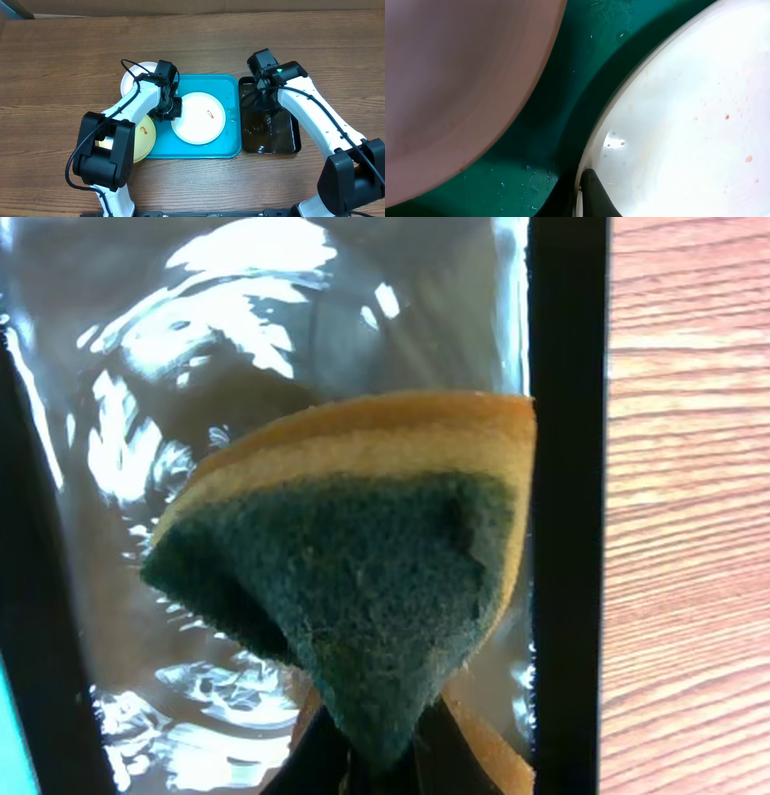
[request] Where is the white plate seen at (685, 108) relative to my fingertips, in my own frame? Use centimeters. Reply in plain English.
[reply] Go 5 cm right, 3 cm up and 1 cm forward.
